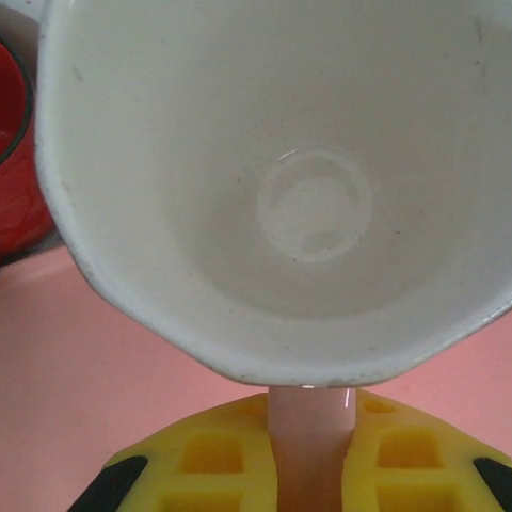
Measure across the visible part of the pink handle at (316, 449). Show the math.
Physical size ~ 1.2 cm
Endpoints: (272, 449), (347, 449)
Size in pixels = 347 - 272 = 75 px
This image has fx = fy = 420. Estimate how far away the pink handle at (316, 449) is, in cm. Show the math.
Distance from the camera = focal length * physical size / size in pixels = 420 * 1.2 / 75 = 6.7 cm
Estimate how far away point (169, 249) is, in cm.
8.1
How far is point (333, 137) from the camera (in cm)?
11.9
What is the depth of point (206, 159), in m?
0.101
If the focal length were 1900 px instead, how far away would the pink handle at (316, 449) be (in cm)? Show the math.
Distance from the camera = focal length * physical size / size in pixels = 1900 * 1.2 / 75 = 30.4 cm
